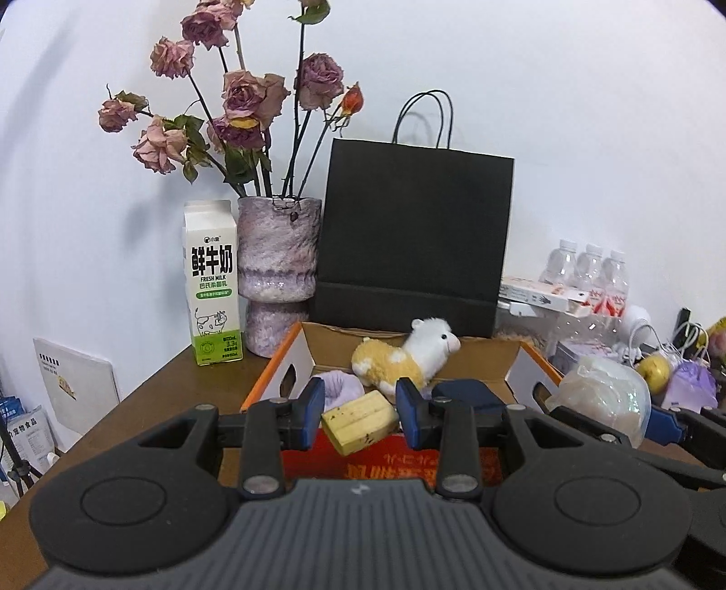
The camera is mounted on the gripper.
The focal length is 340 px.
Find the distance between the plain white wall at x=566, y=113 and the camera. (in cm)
Approximately 46.5 centimeters.

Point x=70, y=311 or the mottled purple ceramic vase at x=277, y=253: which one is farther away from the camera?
Point x=70, y=311.

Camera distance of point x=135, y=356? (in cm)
Approximately 67.1 centimeters.

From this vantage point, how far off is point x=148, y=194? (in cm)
Approximately 56.5 centimeters.

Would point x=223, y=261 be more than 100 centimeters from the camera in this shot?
No.

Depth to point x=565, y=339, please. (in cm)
Approximately 50.6 centimeters.

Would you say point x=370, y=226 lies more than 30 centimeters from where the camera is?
Yes.

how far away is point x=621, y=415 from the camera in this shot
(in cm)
Approximately 11.7 centimeters.

